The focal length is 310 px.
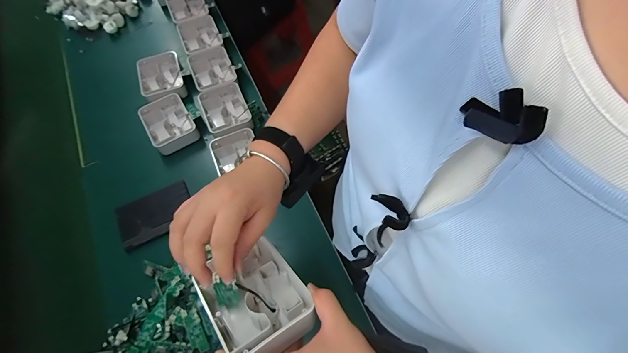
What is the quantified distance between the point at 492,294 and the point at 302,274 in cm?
54.4

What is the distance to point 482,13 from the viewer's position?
0.587 ft

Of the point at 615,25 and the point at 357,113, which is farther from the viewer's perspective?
the point at 357,113

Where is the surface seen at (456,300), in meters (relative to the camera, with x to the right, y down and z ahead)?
(0.099, 0.086, 0.217)

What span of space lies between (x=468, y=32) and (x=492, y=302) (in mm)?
164

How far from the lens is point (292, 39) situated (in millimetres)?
1719

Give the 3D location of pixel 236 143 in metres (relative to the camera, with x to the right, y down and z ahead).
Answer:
(-0.173, -0.074, 0.703)

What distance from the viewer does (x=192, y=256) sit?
285mm

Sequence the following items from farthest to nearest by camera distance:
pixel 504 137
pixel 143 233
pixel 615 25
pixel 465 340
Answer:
1. pixel 143 233
2. pixel 465 340
3. pixel 504 137
4. pixel 615 25

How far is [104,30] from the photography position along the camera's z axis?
0.845 metres

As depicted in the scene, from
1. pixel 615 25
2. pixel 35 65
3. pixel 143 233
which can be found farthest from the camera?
pixel 35 65

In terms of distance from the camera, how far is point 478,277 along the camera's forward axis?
195mm

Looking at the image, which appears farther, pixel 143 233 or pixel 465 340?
pixel 143 233

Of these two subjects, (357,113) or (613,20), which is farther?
(357,113)

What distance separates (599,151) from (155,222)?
682mm

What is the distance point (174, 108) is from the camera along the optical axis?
752mm

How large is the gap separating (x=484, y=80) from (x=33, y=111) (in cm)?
163.1

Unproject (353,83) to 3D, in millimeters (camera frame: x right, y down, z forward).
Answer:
(34, -81, 272)

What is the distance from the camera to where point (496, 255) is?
185 millimetres

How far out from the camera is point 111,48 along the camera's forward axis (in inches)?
34.17

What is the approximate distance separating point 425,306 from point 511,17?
215 mm

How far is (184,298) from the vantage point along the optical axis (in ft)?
1.755

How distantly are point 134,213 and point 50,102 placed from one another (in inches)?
39.97
